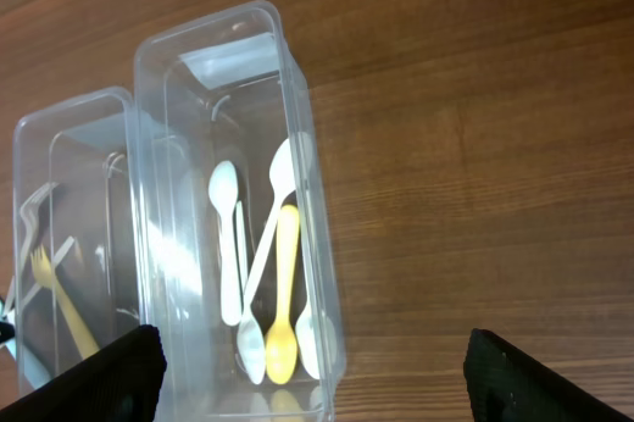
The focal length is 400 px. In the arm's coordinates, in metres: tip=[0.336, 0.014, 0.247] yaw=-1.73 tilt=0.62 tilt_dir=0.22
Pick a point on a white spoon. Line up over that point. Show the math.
White spoon: at (223, 183)
Where the gripper would land: (391, 283)
Gap right in the picture ≈ -0.160 m
Gap up in the picture ≈ 0.093 m
Picture right, in the arm's axes = (cos(yaw), sin(yaw)) = (cos(-1.73), sin(-1.73)) = (-0.159, -0.987)
Picture up, in the arm's axes = (-sin(yaw), cos(yaw)) = (0.987, -0.159)
Move = gap right · picture right + gap up · picture up = -0.160 · (-0.159, -0.987) + 0.093 · (0.987, -0.159) = (0.117, 0.143) m
Target = tip + move = (0.336, 0.014) + (0.117, 0.143) = (0.453, 0.157) m
Length of the move = √(0.117² + 0.143²) = 0.185 m
Lined up before moving (within 0.02 m)? 0.185 ≥ 0.02, so no
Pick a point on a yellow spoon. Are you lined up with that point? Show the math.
Yellow spoon: at (281, 337)
Where the gripper would land: (391, 283)
Gap right in the picture ≈ -0.095 m
Gap up in the picture ≈ -0.049 m
Picture right, in the arm's axes = (cos(yaw), sin(yaw)) = (cos(-1.73), sin(-1.73)) = (-0.159, -0.987)
Picture up, in the arm's axes = (-sin(yaw), cos(yaw)) = (0.987, -0.159)
Move = gap right · picture right + gap up · picture up = -0.095 · (-0.159, -0.987) + (-0.049) · (0.987, -0.159) = (-0.033, 0.102) m
Target = tip + move = (0.336, 0.014) + (-0.033, 0.102) = (0.303, 0.116) m
Length of the move = √((-0.033)² + 0.102²) = 0.107 m
Lined up (within 0.02 m)? 0.107 ≥ 0.02, so no
